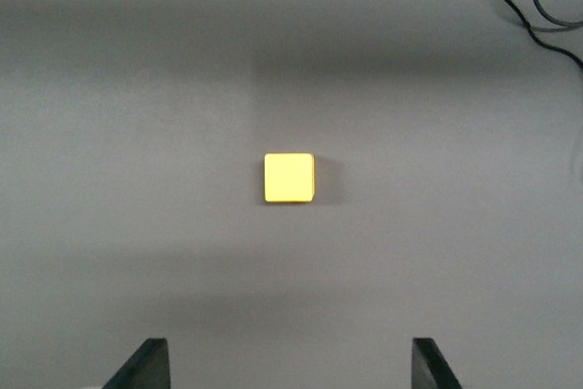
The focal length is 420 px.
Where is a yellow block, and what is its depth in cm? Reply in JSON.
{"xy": [288, 171], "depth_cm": 43.7}
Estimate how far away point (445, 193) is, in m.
0.481
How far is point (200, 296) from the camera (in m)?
0.512
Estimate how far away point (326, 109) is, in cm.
47.7
